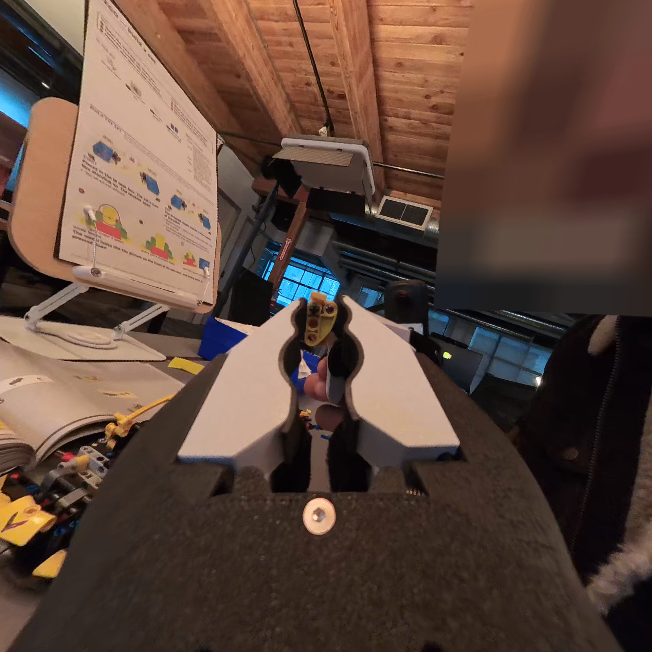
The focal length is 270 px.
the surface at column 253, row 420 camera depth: 7 cm.
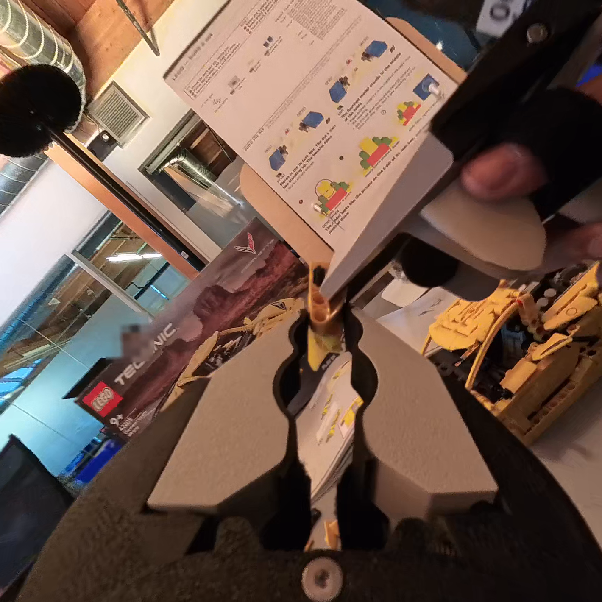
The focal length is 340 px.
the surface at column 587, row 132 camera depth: 10 cm.
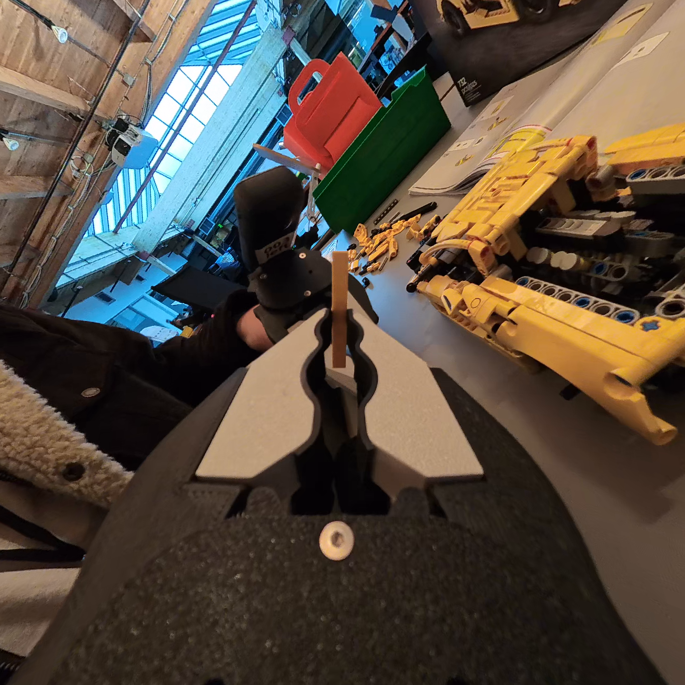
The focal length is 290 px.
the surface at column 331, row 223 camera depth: 58 cm.
